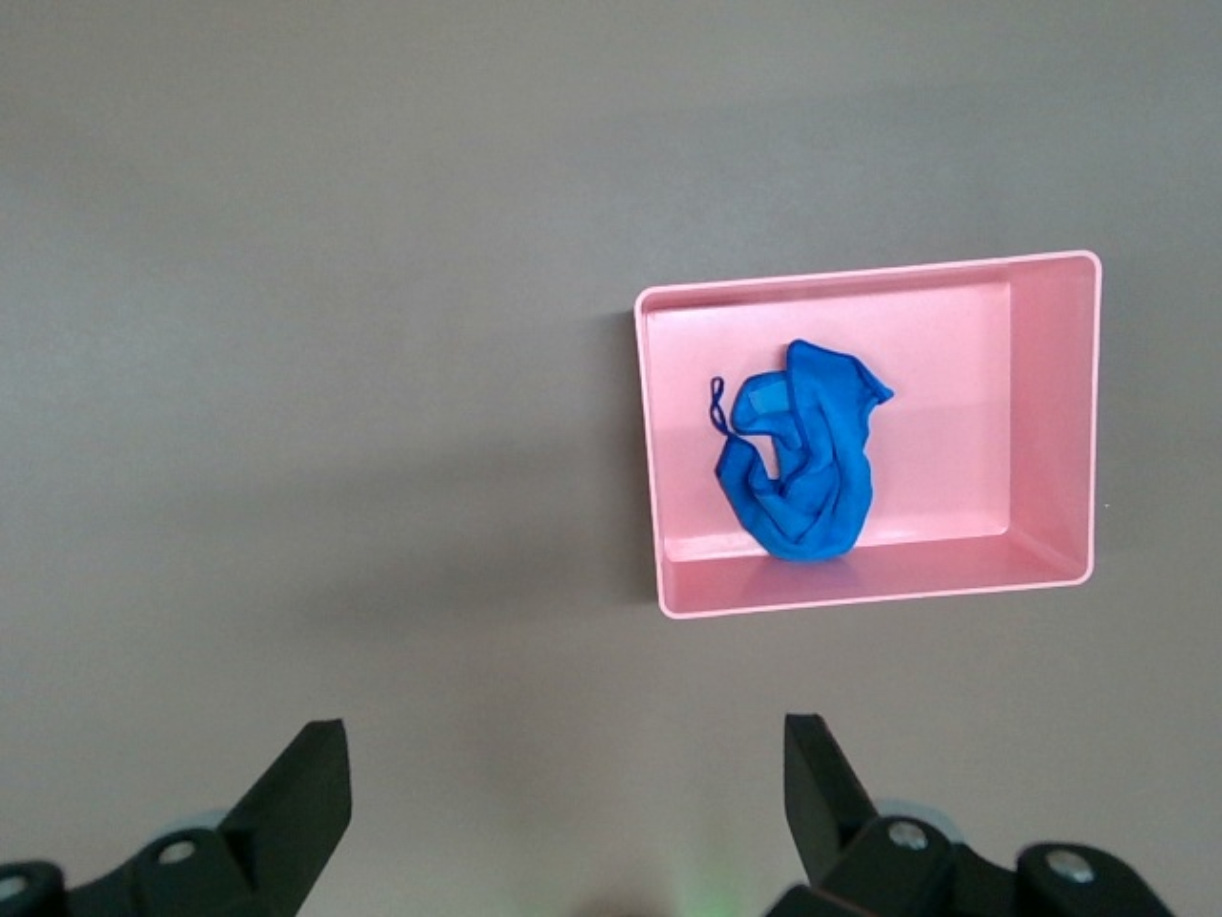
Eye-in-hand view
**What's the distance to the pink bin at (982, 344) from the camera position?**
60.6cm

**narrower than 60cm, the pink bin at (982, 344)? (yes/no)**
Yes

